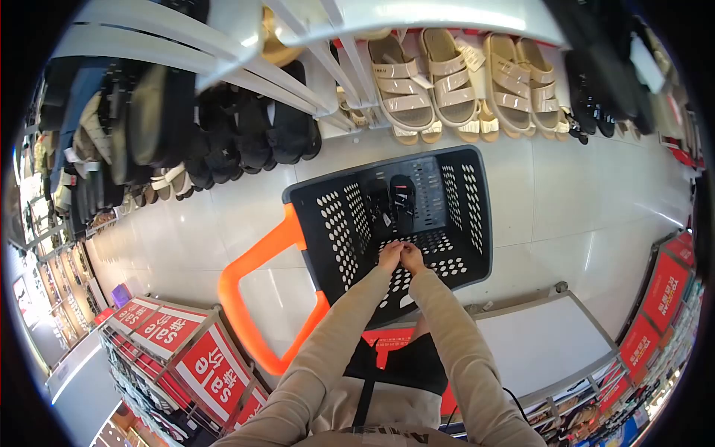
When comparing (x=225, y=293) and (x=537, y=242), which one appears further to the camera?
(x=537, y=242)

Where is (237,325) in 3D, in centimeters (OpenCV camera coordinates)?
(-18.8, 14.7, 28.5)

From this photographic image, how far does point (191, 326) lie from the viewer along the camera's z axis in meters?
1.11

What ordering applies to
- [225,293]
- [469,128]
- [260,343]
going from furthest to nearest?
[469,128] > [260,343] > [225,293]

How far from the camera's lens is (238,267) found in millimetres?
308

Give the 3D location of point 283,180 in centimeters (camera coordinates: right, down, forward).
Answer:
(-40.5, -23.9, 111.5)

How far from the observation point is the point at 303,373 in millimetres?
264

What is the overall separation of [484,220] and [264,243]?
53.0 cm

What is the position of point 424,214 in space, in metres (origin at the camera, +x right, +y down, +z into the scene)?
(0.267, -0.058, 0.971)

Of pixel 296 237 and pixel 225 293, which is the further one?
pixel 296 237

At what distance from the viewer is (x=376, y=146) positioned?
1.01 metres

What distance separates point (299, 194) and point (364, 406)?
0.49 m

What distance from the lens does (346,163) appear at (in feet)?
3.42

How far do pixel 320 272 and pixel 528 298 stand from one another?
1.28 meters

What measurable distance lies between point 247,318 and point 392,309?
1.261ft

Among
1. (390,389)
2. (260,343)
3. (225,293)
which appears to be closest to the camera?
(225,293)

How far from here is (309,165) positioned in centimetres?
105.6

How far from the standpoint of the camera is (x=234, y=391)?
1188mm

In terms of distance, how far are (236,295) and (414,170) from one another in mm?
829

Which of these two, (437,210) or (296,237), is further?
(437,210)

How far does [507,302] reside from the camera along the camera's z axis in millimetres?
1094

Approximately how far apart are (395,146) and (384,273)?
26.92 inches

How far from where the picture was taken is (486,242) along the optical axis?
0.57 metres
